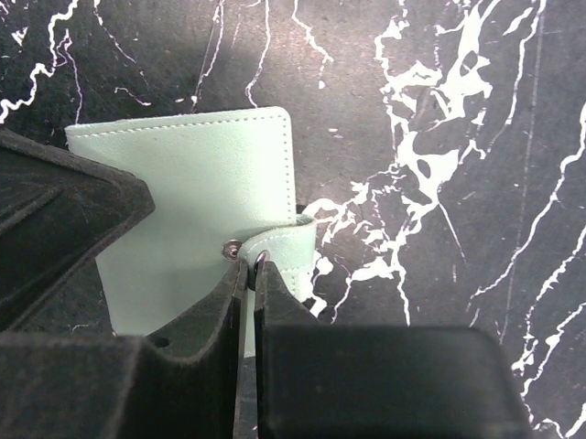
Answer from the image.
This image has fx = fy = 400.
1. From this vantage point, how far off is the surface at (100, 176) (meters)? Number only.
0.12
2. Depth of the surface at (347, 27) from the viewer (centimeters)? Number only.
15
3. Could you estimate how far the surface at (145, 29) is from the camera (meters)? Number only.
0.14
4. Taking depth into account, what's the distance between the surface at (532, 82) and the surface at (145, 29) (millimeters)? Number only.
150
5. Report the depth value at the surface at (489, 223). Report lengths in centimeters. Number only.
18
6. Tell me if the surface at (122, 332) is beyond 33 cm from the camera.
no
